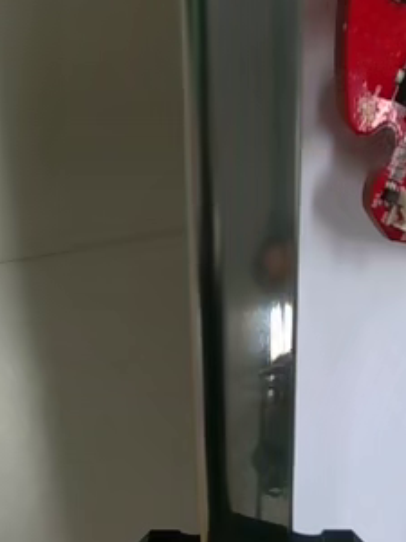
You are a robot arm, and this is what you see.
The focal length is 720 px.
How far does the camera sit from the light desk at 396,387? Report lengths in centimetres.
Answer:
17.0
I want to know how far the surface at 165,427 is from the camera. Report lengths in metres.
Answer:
0.143
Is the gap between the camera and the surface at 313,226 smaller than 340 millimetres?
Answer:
yes
